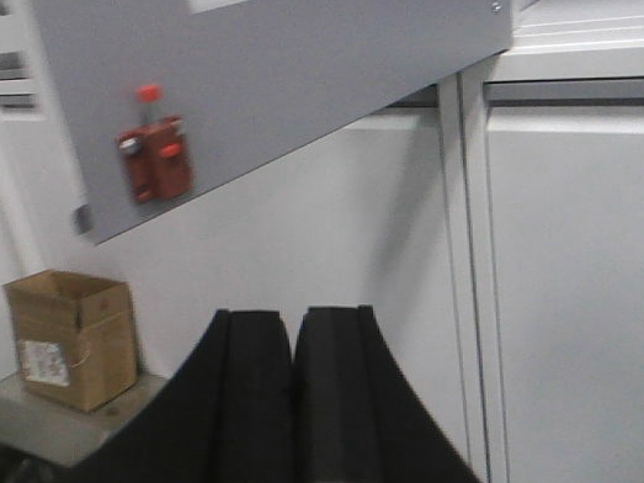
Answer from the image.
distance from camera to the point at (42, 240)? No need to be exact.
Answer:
About 1200 mm.
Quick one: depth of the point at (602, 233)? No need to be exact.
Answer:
550 mm or so.
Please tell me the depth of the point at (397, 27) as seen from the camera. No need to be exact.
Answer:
It's about 411 mm away.
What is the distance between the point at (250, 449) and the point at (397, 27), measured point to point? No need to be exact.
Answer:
My estimate is 375 mm.
